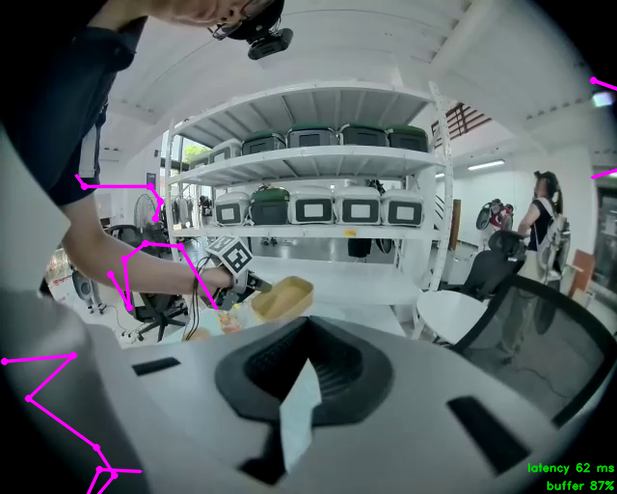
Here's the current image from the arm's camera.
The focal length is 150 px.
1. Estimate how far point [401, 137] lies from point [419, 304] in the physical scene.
95 centimetres
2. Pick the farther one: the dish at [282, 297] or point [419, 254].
point [419, 254]
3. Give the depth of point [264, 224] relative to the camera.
97 centimetres
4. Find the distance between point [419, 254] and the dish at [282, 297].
127 centimetres
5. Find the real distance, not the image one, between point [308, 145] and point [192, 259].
337 centimetres
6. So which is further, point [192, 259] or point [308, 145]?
point [192, 259]
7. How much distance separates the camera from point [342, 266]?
127 centimetres
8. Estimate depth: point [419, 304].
62 centimetres
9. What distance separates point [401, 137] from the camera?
66 centimetres
